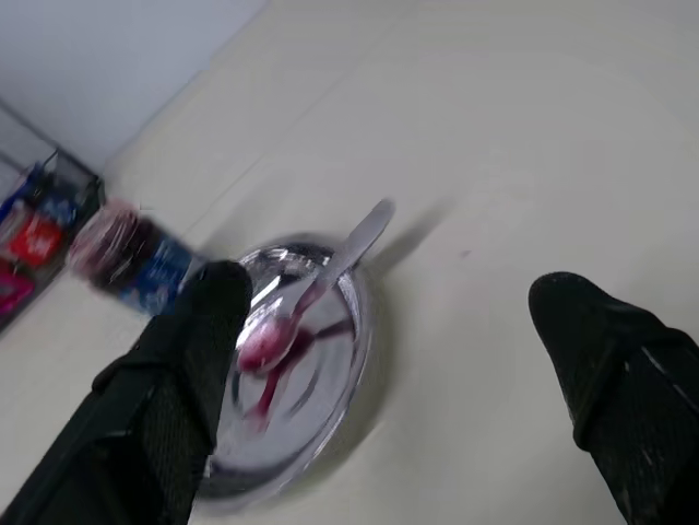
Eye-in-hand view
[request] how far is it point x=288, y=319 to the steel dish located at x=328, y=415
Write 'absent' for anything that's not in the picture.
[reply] 0.059 m
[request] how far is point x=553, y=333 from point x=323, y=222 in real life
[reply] 0.185 m
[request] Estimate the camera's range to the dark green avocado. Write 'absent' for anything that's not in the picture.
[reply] absent
